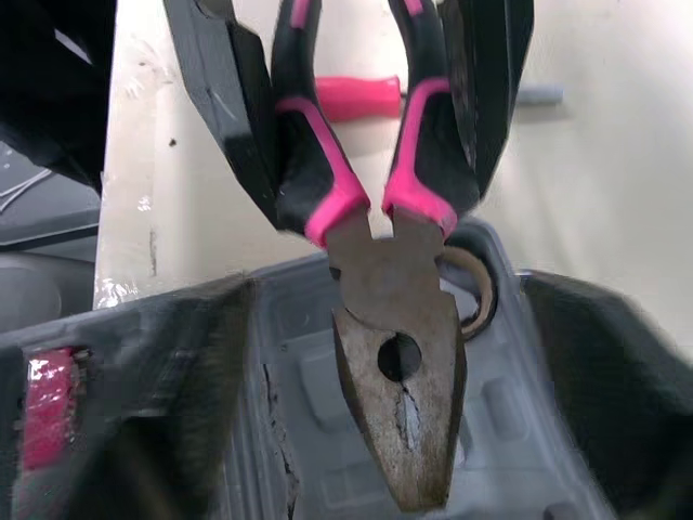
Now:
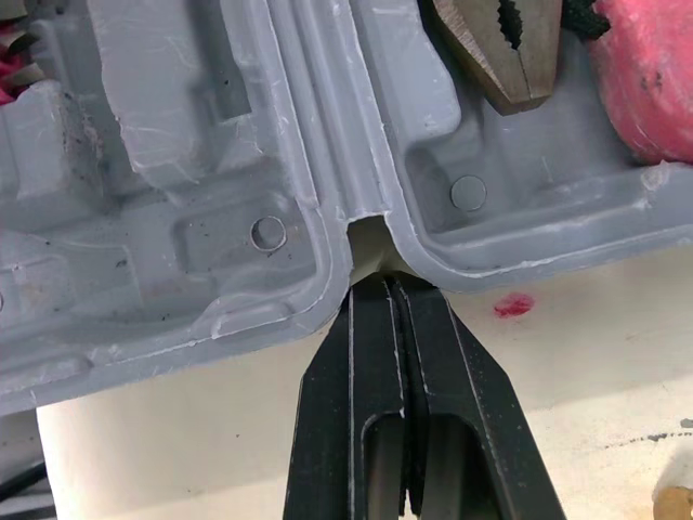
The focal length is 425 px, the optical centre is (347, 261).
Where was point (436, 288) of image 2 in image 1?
on the gripper
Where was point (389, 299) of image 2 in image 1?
on the gripper
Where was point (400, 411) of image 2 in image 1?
on the gripper
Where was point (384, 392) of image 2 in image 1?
on the gripper
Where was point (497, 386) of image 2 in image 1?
on the gripper
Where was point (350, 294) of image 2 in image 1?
on the gripper
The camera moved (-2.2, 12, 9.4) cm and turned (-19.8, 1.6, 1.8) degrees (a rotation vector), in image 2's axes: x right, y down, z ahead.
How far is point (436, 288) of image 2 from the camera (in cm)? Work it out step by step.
In image 1: it moves with the camera, so can't triangulate
Depth by eye ≈ 8.0 cm
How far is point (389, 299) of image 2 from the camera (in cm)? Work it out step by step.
In image 1: it moves with the camera, so can't triangulate
Depth by eye ≈ 7.8 cm
